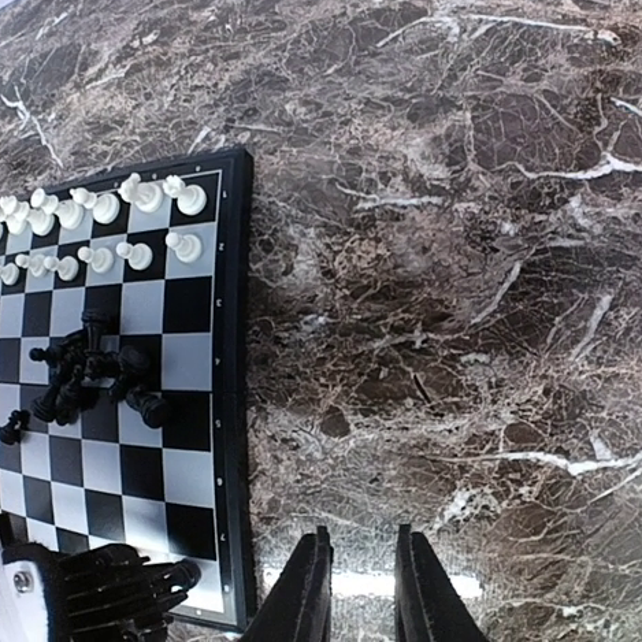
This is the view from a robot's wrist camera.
[request] How much left-right adjustment before the fingers are lined up with the board at (196, 437)? If it isn't there, say not visible.
[reply] left by 90 mm
